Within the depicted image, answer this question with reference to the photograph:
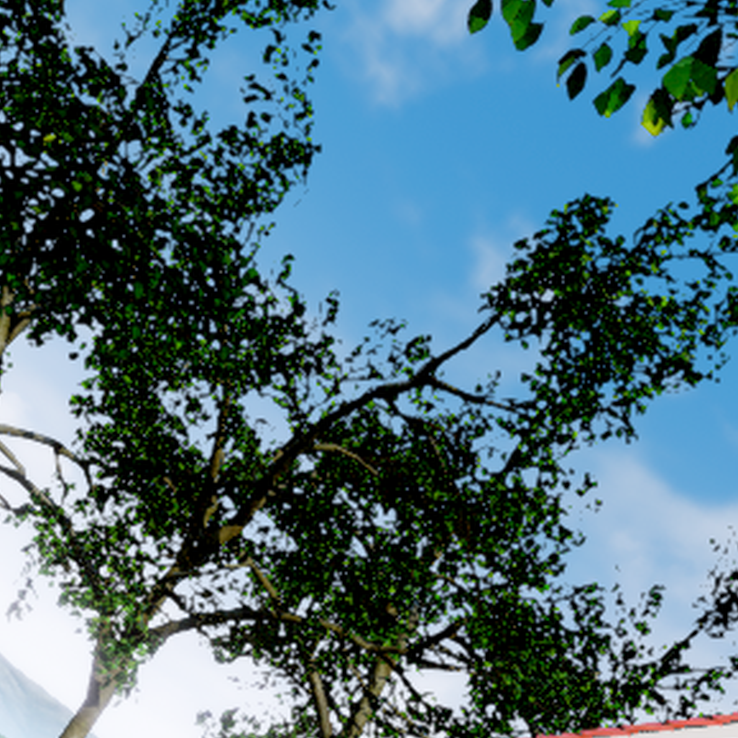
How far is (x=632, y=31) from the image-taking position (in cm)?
698

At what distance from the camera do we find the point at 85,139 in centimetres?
540

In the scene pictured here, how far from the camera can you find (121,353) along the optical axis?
758 cm

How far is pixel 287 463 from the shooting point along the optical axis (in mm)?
23527

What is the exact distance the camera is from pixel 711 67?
16.3 ft

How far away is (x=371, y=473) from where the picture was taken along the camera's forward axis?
79.3ft

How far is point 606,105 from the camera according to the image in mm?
6834

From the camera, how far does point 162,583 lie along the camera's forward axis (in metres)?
21.7
